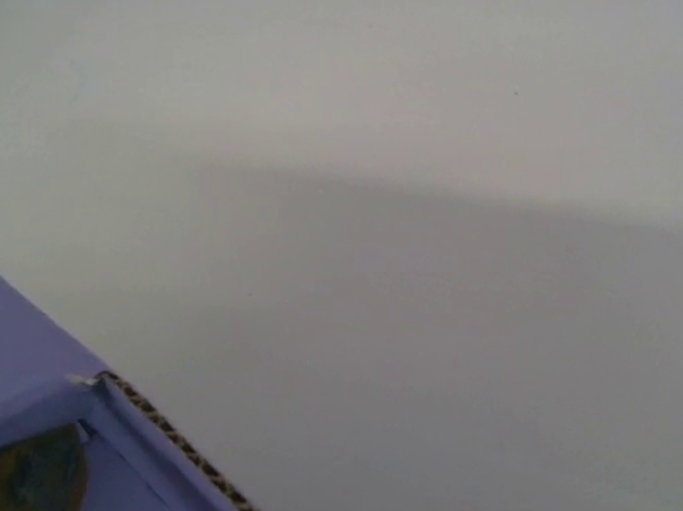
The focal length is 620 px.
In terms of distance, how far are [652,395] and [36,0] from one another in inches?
24.75

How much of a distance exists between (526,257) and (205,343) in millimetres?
167

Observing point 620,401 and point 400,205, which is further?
point 400,205

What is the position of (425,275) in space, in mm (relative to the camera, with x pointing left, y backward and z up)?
(-42, -308, -10)

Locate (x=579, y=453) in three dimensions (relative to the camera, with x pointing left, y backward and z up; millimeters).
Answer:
(-95, -242, -79)

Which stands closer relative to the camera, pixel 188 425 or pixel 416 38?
pixel 188 425

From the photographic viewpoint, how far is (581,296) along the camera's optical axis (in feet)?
0.915

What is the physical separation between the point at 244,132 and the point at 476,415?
9.49 inches

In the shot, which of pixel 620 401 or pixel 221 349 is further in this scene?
pixel 221 349

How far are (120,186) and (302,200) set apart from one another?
130 millimetres

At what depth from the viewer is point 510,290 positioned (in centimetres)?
29.1

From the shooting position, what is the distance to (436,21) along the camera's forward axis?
1.393ft

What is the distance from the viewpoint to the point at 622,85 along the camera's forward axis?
1.134 feet

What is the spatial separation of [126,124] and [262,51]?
111mm

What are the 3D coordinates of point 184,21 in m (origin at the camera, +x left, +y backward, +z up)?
(0.130, -0.508, 0.195)

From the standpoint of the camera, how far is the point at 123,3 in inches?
21.76

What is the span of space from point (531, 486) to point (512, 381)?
0.144ft

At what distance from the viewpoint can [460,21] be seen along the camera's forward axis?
0.418m

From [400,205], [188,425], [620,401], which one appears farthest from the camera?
[400,205]

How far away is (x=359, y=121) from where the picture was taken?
0.384 meters

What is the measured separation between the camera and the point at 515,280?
29.3 cm

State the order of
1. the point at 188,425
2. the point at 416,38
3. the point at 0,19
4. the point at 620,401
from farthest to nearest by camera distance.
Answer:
the point at 0,19 > the point at 416,38 > the point at 188,425 > the point at 620,401

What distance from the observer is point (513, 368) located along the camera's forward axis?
0.269 meters
